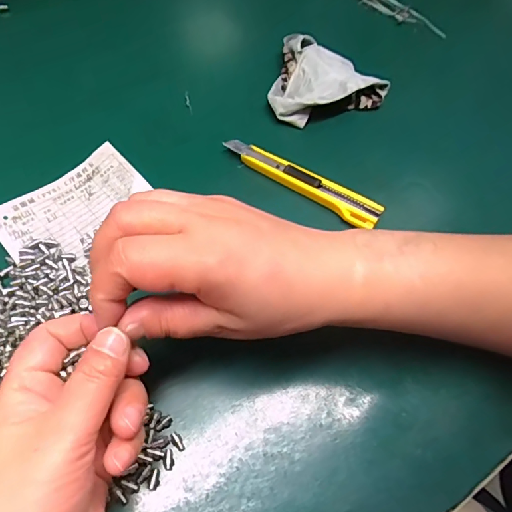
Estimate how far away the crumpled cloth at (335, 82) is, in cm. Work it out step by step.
Opposite edges: (282, 41), (383, 100)
Actual size ≈ 10.6 cm
Size in pixels = √((383 − 282)² + (100 − 41)²) = 117 px
Focal length ≈ 430 px
Depth = focal length × actual size ÷ size in pixels = 430 × 10.6 ÷ 117 = 39.0 cm
